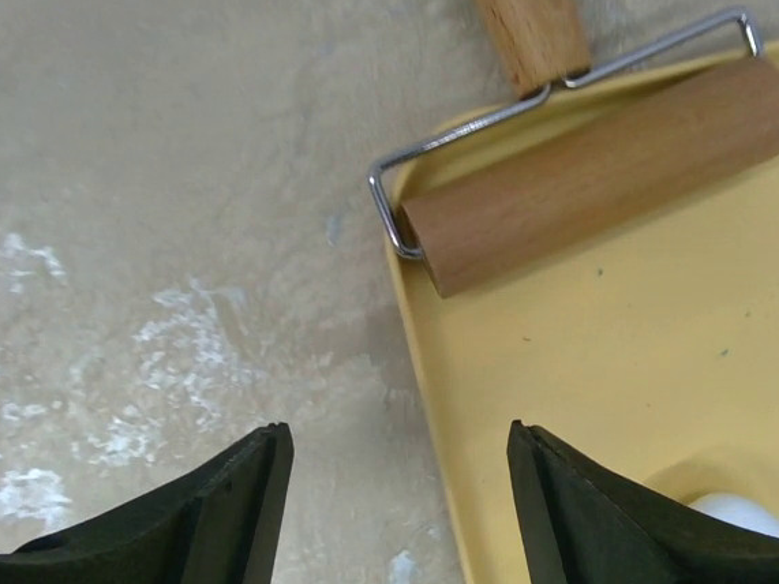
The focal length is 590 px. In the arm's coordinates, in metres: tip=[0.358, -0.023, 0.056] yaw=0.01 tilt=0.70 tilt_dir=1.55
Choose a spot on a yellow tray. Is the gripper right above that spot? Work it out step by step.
Yellow tray: at (736, 347)
Spot straight below the gripper: (398, 388)
Gap right in the image ≈ 0.111 m
Gap up in the image ≈ 0.013 m
Image right, in the arm's axes = (cos(yaw), sin(yaw)) = (cos(0.01), sin(0.01)) = (1.000, 0.010)
Image up, in the arm's axes = (-sin(yaw), cos(yaw)) = (-0.010, 1.000)
Move = gap right × image right + gap up × image up = 0.111 × (1.000, 0.010) + 0.013 × (-0.010, 1.000) = (0.111, 0.014) m
Goal = tip + move = (0.358, -0.023) + (0.111, 0.014) = (0.469, -0.009) m
Distance to move = √(0.111² + 0.014²) = 0.112 m
Lined up (within 0.02 m)? 0.112 ≥ 0.02, so no
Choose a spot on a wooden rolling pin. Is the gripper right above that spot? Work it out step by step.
Wooden rolling pin: at (708, 128)
Spot straight below the gripper: (398, 388)
Gap right in the image ≈ 0.086 m
Gap up in the image ≈ 0.078 m
Image right, in the arm's axes = (cos(yaw), sin(yaw)) = (cos(0.01), sin(0.01)) = (1.000, 0.010)
Image up, in the arm's axes = (-sin(yaw), cos(yaw)) = (-0.010, 1.000)
Move = gap right × image right + gap up × image up = 0.086 × (1.000, 0.010) + 0.078 × (-0.010, 1.000) = (0.085, 0.079) m
Goal = tip + move = (0.358, -0.023) + (0.085, 0.079) = (0.443, 0.056) m
Distance to move = √(0.085² + 0.079²) = 0.116 m
Lined up (within 0.02 m)? 0.116 ≥ 0.02, so no
